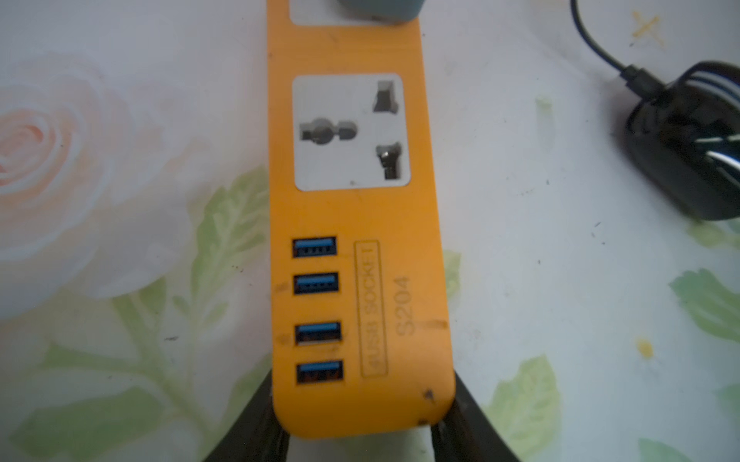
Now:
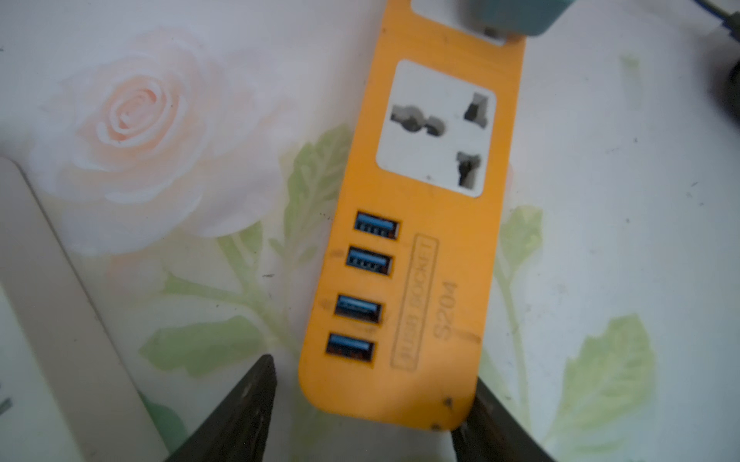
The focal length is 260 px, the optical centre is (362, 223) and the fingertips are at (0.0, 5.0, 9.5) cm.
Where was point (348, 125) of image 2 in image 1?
[263, 165]
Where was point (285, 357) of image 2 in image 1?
[190, 430]
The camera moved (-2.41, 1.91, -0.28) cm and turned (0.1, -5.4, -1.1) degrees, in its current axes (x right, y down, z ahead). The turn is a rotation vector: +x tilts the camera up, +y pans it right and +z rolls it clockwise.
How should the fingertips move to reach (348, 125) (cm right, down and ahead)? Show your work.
In image 1: (263, 165)
Lens distortion: small
Without the rotation = (263, 165) rotated by (-0.1, 5.4, 1.1) degrees = (291, 166)
Parallax in x = 291 − 348 = -57 px
Pixels from centre = 291 − 362 = -71 px
Depth = (focal length × move right − pixels from centre × move ahead) / parallax = (260 × (-2.41) − (-71) × (-0.28)) / (-57) = (-626.6 − 19.88) / (-57) = -646.48 / (-57) = 11.3 cm
Right of the camera ≈ -0.6 cm
Down from the camera ≈ -4.0 cm
Offset = (right, down, depth) − fingertips = (-0.6, -4.0, 11.3) − (0.0, 5.0, 9.5) = (-0.6, -9.0, 1.8) cm
Between the fingers? no
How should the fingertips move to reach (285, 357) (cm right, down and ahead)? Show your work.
In image 1: (190, 430)
Lens distortion: small
Without the rotation = (190, 430) rotated by (-0.1, 5.4, 1.1) degrees = (219, 416)
Parallax in x = 219 − 285 = -66 px
Pixels from centre = 219 − 362 = -143 px
Depth = (focal length × move right − pixels from centre × move ahead) / parallax = (260 × (-2.41) − (-143) × (-0.28)) / (-66) = (-626.6 − 40.04) / (-66) = -666.64 / (-66) = 10.1 cm
Right of the camera ≈ -3.0 cm
Down from the camera ≈ 4.9 cm
Offset = (right, down, depth) − fingertips = (-3.0, 4.9, 10.1) − (0.0, 5.0, 9.5) = (-3.0, -0.1, 0.6) cm
Between the fingers? maybe
